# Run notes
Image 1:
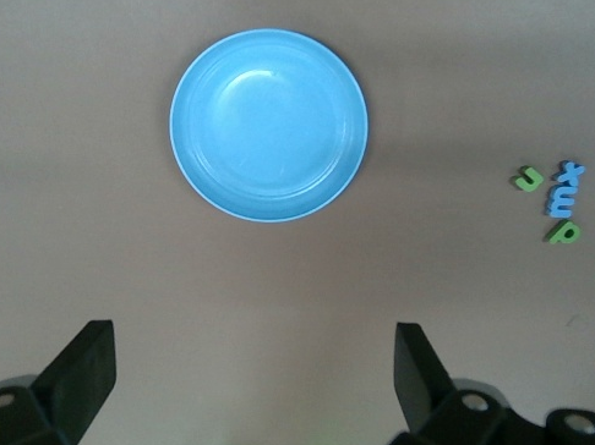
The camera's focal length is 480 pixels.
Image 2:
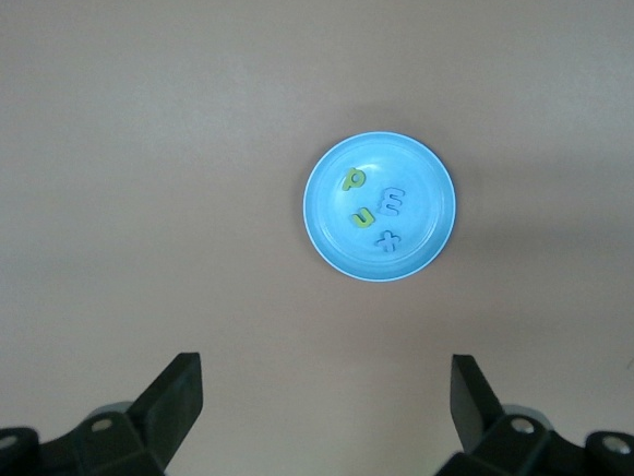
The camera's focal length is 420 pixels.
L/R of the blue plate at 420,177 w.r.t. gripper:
Right
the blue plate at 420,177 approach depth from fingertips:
41.1 centimetres
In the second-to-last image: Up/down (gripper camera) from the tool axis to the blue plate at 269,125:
Up
